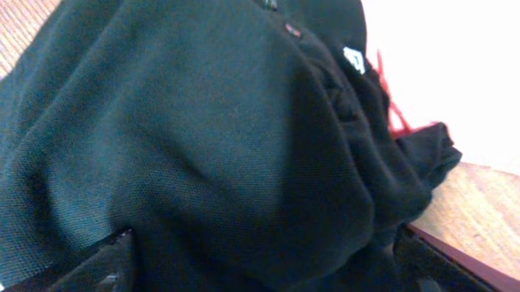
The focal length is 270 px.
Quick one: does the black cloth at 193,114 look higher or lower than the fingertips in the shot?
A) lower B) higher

B

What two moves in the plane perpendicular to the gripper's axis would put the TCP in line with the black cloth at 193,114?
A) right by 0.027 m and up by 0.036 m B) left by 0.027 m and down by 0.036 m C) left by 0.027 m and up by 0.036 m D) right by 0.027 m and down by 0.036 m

C

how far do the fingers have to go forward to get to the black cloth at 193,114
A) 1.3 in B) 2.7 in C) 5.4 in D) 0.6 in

A

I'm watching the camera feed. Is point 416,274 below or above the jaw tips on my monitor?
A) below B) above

A

